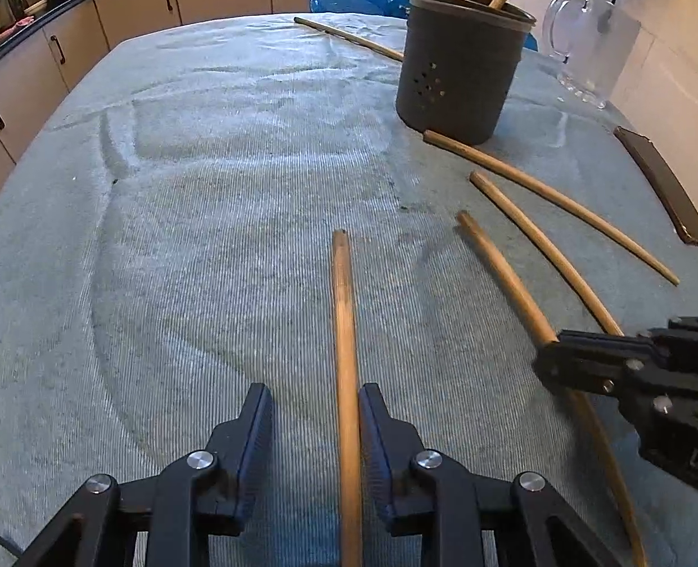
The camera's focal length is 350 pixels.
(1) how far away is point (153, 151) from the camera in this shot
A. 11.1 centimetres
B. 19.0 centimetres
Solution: B
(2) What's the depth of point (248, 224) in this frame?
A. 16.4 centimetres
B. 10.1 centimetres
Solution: A
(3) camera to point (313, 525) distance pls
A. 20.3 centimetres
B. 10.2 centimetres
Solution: B
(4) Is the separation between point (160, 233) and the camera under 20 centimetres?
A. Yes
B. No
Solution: A
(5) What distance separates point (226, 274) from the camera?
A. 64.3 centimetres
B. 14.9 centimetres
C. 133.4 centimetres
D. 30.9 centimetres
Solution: B
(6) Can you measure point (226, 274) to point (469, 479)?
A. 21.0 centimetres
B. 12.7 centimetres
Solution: B
